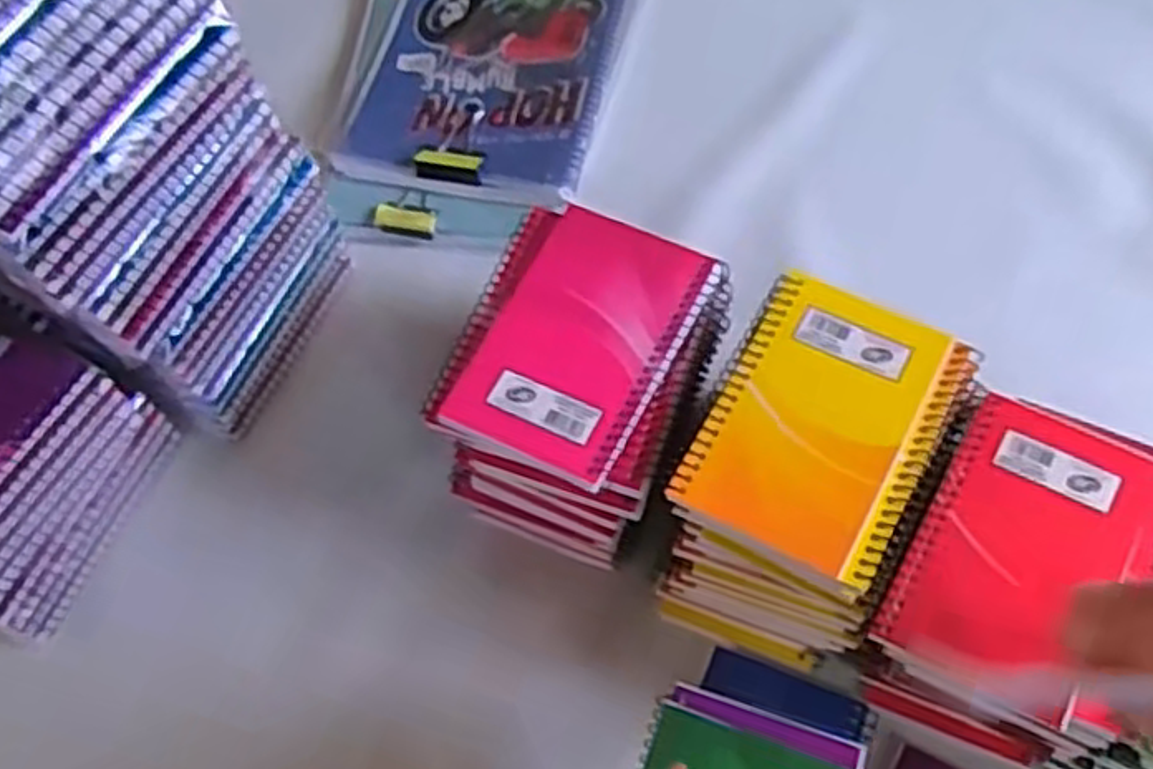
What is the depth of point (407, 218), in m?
0.628
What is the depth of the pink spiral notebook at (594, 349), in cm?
48.4
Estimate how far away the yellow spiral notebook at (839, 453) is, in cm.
45.8
